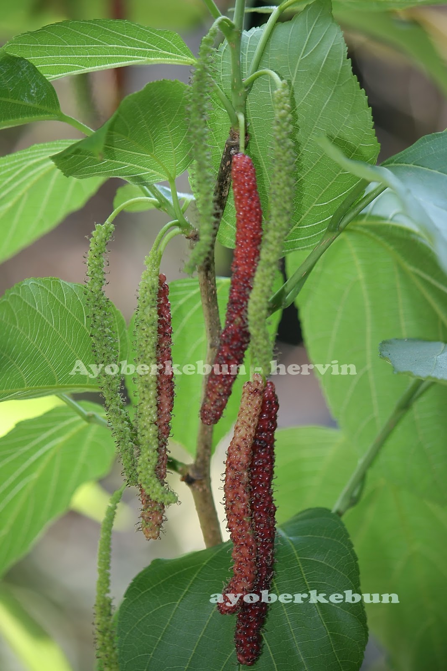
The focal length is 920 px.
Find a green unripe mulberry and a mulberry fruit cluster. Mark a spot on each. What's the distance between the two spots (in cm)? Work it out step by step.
Green unripe mulberry: pixel (274, 224), depth ≈ 25.1 cm
Mulberry fruit cluster: pixel (252, 515), depth ≈ 26.9 cm
Offset across the image ≈ 8.3 cm
Depth offset = 26.9 - 25.1 = 1.8 cm
Total distance = sqrt(offset across the image^2 + depth offset^2) = sqrt(8.3^2 + 1.8^2) = 8.5 cm
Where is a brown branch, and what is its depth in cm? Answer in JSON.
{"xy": [212, 337], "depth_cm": 29.0}
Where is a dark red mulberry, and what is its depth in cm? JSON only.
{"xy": [260, 531], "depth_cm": 26.8}
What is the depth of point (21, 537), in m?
0.37
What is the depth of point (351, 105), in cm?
27.3
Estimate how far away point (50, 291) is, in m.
0.29
